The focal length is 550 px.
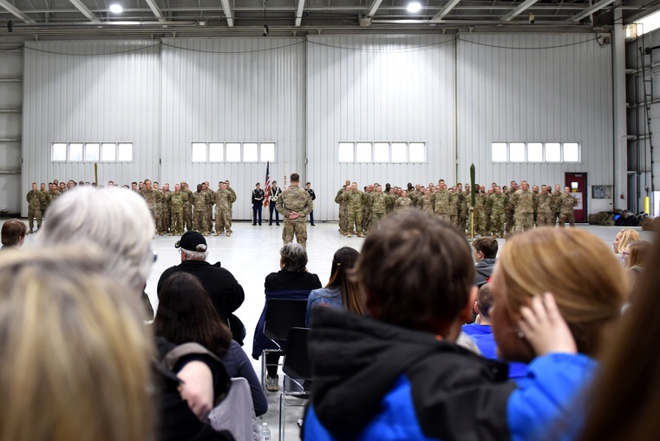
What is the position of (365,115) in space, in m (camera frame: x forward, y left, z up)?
(21.29, -1.35, 4.03)

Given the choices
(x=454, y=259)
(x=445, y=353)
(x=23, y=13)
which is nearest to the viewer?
(x=445, y=353)

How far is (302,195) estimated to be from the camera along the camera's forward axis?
12.3 metres

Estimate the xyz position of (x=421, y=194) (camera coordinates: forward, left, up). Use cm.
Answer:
(1679, -275, 78)

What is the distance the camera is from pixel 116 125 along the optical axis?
21056 mm

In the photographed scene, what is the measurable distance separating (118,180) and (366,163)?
970cm

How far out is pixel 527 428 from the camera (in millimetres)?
990

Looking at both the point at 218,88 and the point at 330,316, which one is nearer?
the point at 330,316

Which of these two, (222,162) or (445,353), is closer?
(445,353)

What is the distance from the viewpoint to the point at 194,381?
1.37 meters

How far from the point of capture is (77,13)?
68.7 feet

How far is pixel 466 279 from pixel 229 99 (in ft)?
68.3

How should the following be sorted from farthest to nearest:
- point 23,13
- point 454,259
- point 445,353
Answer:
1. point 23,13
2. point 454,259
3. point 445,353

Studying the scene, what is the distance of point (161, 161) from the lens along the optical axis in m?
20.9

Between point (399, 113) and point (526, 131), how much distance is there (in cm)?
489

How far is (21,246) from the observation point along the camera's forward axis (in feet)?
13.8

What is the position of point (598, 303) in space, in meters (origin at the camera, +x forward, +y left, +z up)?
(1.28, -0.60, -0.19)

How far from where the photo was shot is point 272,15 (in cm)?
2129

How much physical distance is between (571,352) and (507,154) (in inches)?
848

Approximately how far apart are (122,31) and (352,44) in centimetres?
891

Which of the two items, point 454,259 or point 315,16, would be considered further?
point 315,16

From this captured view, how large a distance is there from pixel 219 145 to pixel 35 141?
7292 millimetres

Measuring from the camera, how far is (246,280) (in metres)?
8.35
